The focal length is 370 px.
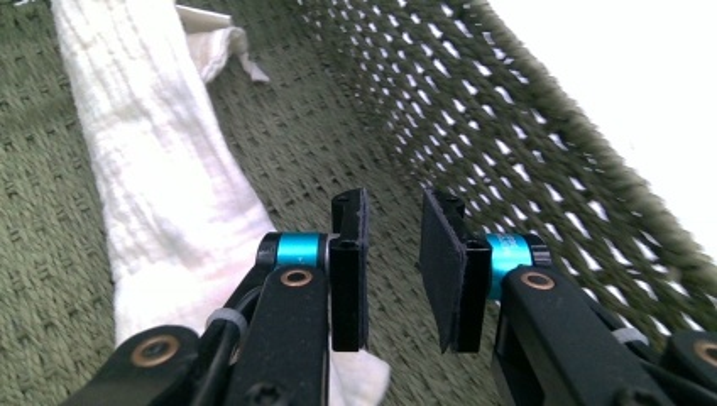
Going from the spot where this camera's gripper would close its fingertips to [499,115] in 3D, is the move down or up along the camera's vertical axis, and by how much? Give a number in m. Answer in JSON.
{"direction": "up", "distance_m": 0.040}

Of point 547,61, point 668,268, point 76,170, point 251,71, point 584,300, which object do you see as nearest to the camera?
point 584,300

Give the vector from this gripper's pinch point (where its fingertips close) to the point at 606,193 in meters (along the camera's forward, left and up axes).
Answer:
(0.001, -0.068, 0.010)

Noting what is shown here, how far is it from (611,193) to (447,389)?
0.126 metres

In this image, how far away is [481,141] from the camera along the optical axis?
0.502ft

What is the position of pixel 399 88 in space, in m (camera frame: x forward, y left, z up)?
(0.185, -0.021, 0.058)

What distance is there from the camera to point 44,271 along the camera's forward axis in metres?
0.176

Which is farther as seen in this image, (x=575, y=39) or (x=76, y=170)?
(x=575, y=39)

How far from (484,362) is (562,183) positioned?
0.113 metres

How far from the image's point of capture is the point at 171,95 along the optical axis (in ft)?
0.552

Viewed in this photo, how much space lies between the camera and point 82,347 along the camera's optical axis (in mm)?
167

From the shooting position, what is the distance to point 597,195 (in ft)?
0.384

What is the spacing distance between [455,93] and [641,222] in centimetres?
8.1

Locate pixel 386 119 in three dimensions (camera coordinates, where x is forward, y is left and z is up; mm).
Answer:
(212, -16, 48)

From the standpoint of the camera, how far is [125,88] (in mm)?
167

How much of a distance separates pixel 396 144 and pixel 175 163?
0.118 m

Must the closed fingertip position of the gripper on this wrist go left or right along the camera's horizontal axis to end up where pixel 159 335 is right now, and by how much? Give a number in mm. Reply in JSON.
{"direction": "left", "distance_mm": 41}

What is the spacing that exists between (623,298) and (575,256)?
0.020 metres

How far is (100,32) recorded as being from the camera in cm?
17.0

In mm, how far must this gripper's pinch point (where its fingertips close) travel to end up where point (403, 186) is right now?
112

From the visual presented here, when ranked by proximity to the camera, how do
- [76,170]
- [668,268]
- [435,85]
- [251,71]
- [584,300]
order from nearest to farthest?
1. [584,300]
2. [668,268]
3. [435,85]
4. [76,170]
5. [251,71]

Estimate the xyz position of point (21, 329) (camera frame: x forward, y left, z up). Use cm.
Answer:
(16.6, 15.4, -5.8)

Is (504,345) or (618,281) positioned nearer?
(504,345)

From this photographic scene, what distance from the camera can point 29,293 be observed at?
0.172 m

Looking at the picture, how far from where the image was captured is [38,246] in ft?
0.588

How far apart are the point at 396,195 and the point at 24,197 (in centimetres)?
19.6

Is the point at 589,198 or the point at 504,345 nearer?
the point at 504,345
